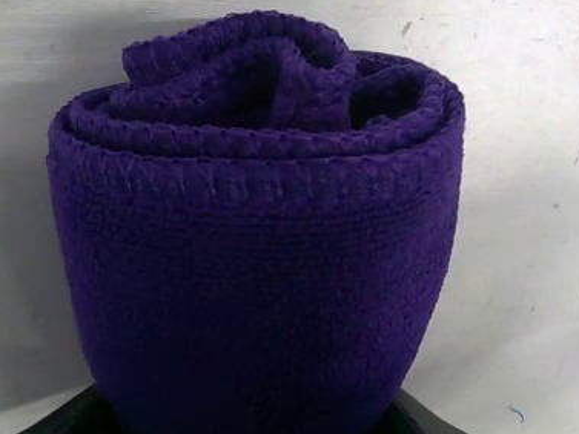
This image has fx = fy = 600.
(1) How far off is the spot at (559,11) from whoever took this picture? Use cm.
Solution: 18.5
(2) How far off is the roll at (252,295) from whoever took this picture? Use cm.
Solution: 8.5
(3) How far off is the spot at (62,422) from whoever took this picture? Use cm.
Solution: 10.5
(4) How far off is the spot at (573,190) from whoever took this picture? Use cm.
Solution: 22.8
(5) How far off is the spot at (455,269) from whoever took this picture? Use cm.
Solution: 21.0
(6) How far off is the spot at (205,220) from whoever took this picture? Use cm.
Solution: 8.0
